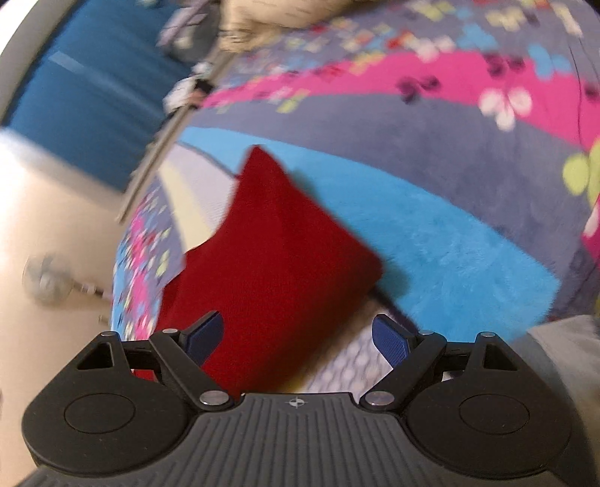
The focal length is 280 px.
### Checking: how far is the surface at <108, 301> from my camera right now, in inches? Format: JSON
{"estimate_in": 79.0}

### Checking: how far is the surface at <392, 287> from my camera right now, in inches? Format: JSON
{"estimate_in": 9.4}

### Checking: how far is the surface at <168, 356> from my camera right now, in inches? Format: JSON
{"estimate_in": 2.9}

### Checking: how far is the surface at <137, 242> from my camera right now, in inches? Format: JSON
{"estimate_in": 42.8}

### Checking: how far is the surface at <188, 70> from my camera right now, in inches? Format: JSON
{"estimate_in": 80.9}

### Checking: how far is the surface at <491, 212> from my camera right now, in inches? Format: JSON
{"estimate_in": 7.8}

